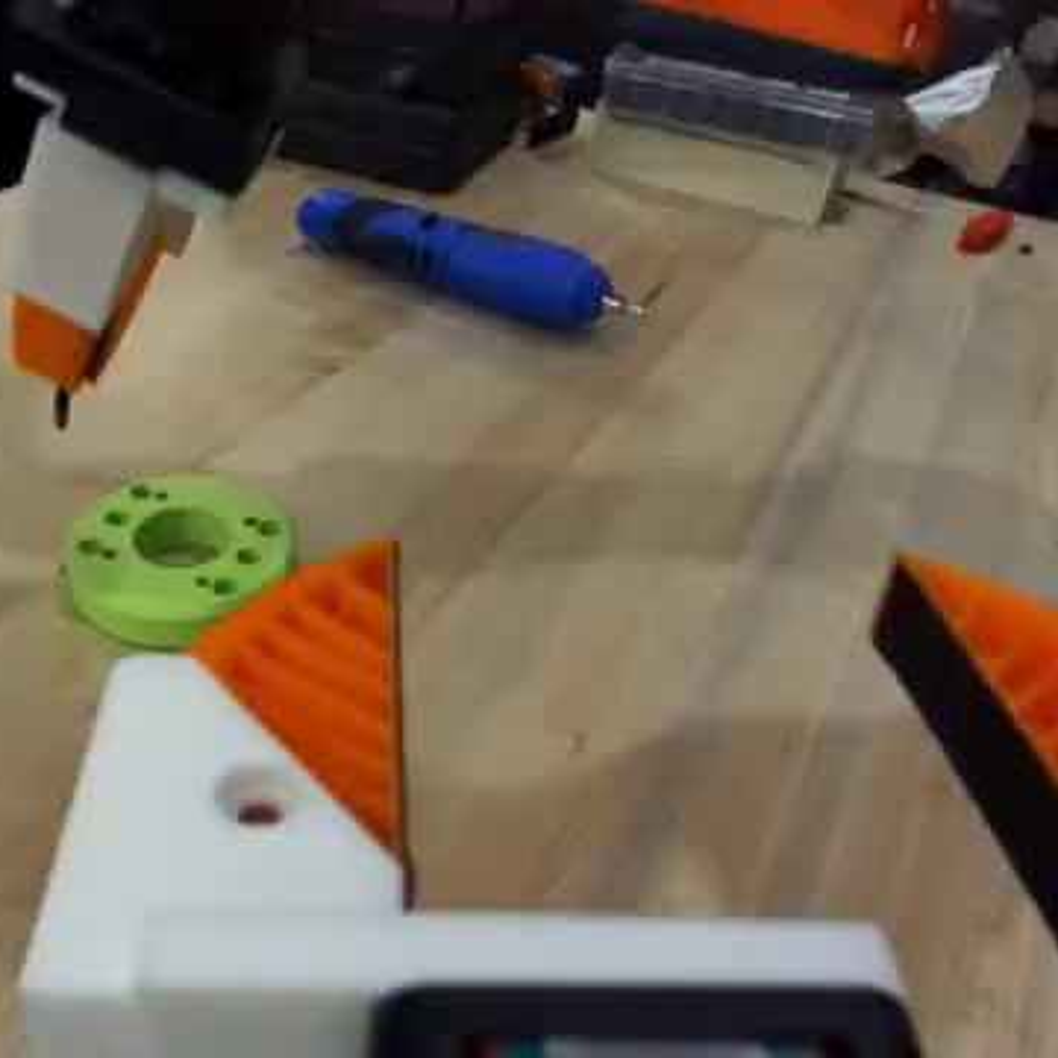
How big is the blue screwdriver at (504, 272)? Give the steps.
Actual size: about 22.3 cm
Edges: (297, 213), (639, 311)
Size in pixels = sqrt((639 - 297)^2 + (311 - 213)^2) = 356 px
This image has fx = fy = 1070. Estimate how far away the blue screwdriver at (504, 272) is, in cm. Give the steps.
Distance from the camera = focal length * actual size / size in pixels = 1070 * 22.3 / 356 = 67.0 cm
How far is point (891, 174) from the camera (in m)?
0.929
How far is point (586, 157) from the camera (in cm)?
88.1
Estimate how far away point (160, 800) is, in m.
0.144
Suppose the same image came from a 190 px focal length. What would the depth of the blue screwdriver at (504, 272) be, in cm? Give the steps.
Distance from the camera = focal length * actual size / size in pixels = 190 * 22.3 / 356 = 11.9 cm
